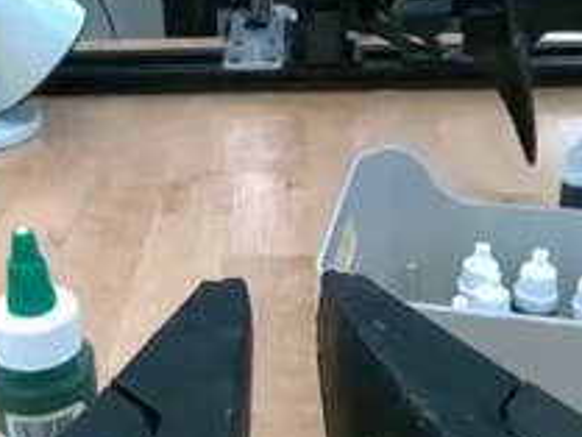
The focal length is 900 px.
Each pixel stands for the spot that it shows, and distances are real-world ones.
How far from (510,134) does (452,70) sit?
0.108m

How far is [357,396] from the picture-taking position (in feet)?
0.293

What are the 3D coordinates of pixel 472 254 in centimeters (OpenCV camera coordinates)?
(7.8, 1.5, 41.0)

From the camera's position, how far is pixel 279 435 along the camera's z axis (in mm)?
342

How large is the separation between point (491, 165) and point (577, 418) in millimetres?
501

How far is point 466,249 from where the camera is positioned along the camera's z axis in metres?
0.410

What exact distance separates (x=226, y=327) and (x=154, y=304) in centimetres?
33.5

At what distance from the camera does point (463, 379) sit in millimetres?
79

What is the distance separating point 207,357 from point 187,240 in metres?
0.392

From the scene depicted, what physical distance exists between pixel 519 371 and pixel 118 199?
0.282 metres

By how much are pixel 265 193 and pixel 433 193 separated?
0.469 ft

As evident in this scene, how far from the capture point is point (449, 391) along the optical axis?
0.253 ft

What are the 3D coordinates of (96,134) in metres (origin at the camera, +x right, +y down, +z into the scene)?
(-0.133, -0.057, 0.599)

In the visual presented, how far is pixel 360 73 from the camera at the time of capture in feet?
2.258

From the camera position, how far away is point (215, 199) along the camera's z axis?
51.4cm

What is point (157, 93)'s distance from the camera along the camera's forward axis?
0.676 m

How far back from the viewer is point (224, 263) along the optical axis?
453mm

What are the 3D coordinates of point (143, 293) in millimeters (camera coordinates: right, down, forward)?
(-71, 35, 425)
